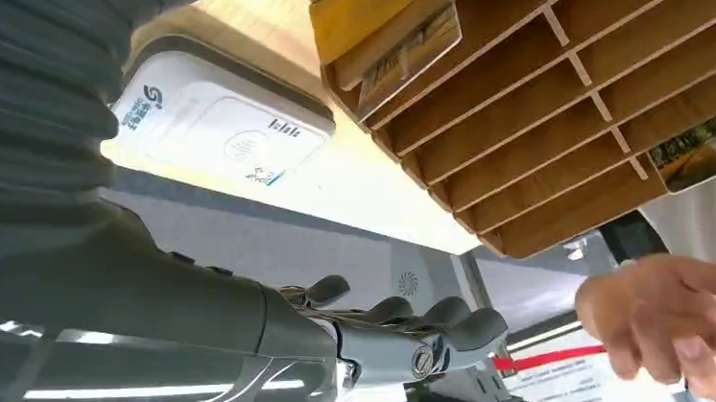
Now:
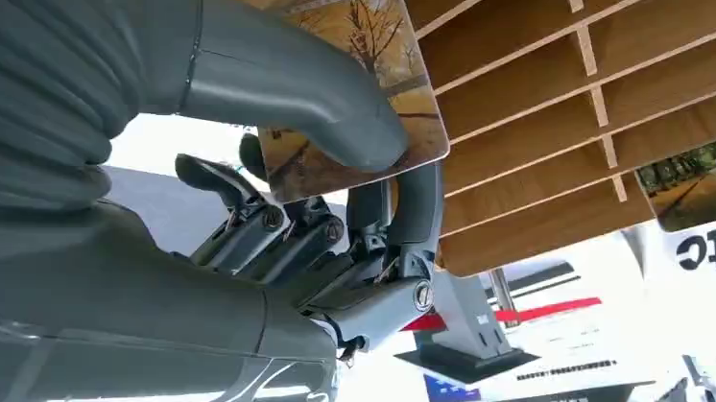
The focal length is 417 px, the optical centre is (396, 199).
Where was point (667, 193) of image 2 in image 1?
[672, 164]
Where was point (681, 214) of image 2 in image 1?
[683, 178]
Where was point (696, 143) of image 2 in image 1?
[691, 123]
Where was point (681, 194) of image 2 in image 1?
[683, 163]
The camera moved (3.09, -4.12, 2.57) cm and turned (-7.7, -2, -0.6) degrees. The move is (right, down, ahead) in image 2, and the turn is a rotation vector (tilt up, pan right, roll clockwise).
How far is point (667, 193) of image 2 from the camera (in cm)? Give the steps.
Same point in image 1: (672, 164)
Lens distortion: small
Without the rotation = (672, 164) rotated by (7.7, 2, 0.6) degrees = (700, 108)
Parallax in y = 108 - 193 = -85 px
Pixels from centre = 108 - 199 = -91 px
Depth = (focal length · move down - pixels from centre · move ahead) / parallax = (417 · (-4.12) - (-91) · 2.57) / (-85) = (-1718.04 - (-233.87)) / (-85) = -1484.17 / (-85) = 17.5 cm
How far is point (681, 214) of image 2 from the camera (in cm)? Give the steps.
Same point in image 1: (683, 178)
Lens distortion: small
Without the rotation = (683, 178) rotated by (7.7, 2, 0.6) degrees = (710, 123)
Parallax in y = 123 - 214 = -91 px
Pixels from centre = 123 - 199 = -76 px
Depth = (focal length · move down - pixels from centre · move ahead) / parallax = (417 · (-4.12) - (-76) · 2.57) / (-91) = (-1718.04 - (-195.32)) / (-91) = -1522.72 / (-91) = 16.7 cm
